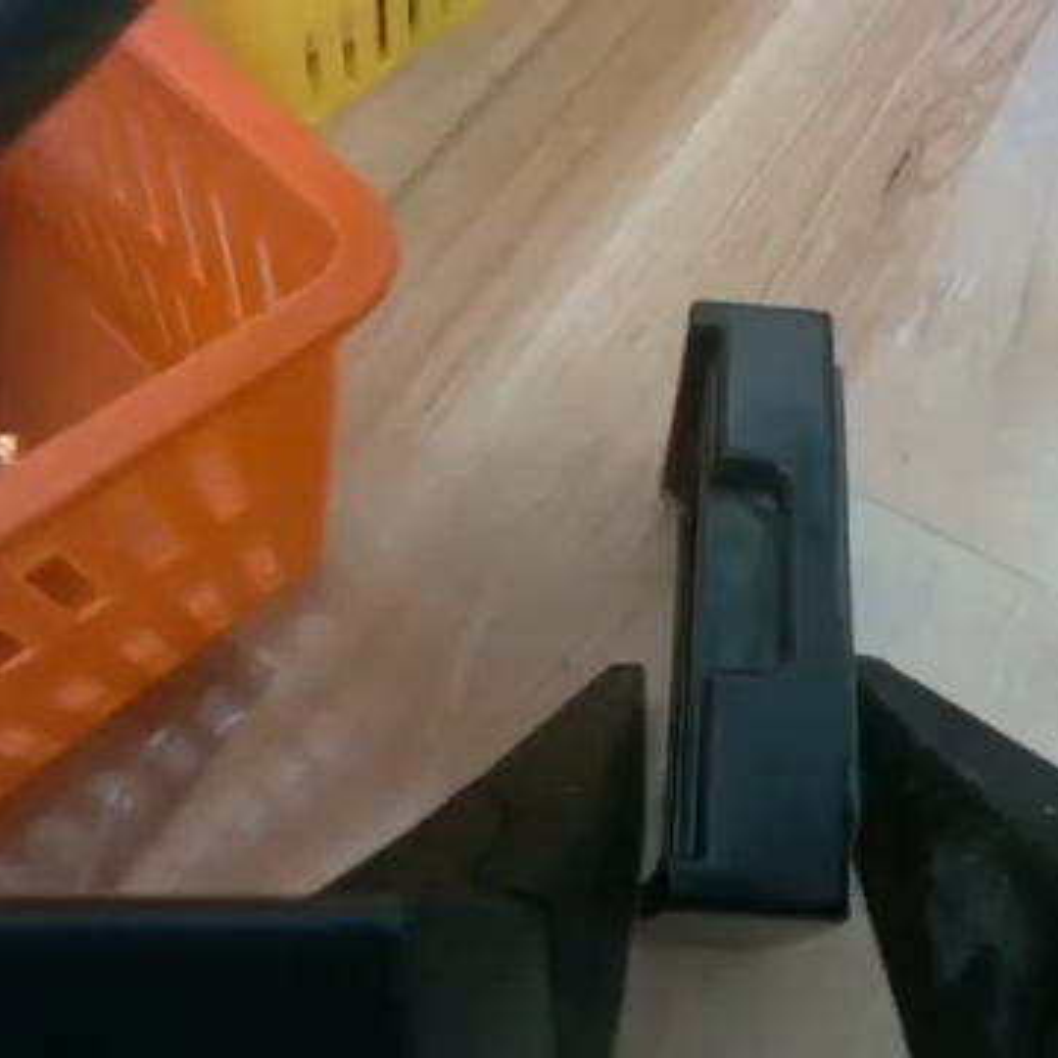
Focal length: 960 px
depth of the flat bar seen at [762, 677]	9 cm
the orange basket seen at [101, 442]–the flat bar seen at [762, 677] distance	6 cm
